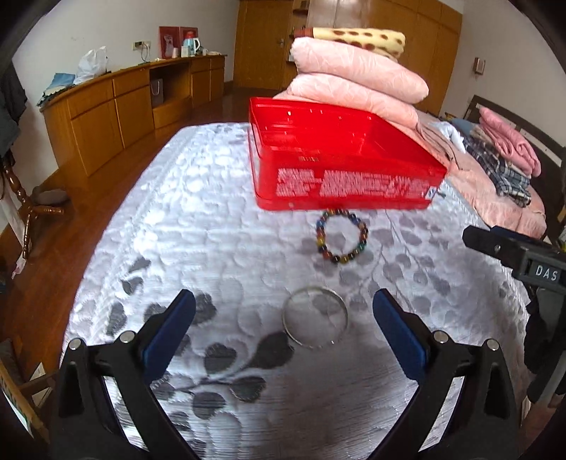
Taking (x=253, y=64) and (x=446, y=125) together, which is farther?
(x=253, y=64)

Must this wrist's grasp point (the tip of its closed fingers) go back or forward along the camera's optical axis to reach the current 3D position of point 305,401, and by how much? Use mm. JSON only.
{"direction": "back", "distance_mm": 27}

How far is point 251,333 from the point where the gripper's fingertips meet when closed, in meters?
0.04

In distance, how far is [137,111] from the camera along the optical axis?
3.791 feet

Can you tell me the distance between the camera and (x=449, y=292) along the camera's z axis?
0.559 ft

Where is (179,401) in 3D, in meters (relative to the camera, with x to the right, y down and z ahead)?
(-0.063, 0.102, 0.091)

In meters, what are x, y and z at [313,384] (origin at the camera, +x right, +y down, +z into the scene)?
(0.018, 0.095, 0.112)

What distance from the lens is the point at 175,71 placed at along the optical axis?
4.993ft

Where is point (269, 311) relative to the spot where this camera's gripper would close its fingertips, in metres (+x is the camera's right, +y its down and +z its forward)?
(-0.011, 0.020, 0.016)

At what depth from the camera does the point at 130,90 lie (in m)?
1.00

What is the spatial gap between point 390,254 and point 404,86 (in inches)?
37.05

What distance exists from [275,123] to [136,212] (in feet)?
0.92

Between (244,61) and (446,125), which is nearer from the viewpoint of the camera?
(446,125)

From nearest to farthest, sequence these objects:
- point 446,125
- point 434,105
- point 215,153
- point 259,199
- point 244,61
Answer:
point 259,199, point 215,153, point 446,125, point 434,105, point 244,61

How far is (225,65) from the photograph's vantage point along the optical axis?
2.82 meters

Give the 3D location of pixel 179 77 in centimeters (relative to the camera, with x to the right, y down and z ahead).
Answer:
(-105.2, -156.0, 158.4)

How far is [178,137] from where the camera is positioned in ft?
1.10

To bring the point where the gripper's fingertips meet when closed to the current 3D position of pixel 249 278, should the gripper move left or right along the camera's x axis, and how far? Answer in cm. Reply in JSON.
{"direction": "left", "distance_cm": 2.6}

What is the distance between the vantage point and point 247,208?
220mm

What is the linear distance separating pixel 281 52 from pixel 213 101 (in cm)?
170.2

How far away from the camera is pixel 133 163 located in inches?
43.89

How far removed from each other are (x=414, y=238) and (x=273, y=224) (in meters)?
0.16

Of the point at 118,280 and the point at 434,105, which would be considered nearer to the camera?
the point at 118,280

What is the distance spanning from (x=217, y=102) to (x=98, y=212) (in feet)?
6.94

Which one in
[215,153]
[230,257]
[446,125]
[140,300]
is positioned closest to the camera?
[140,300]

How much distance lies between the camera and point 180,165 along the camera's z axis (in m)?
0.27

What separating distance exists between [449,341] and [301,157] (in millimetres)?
169
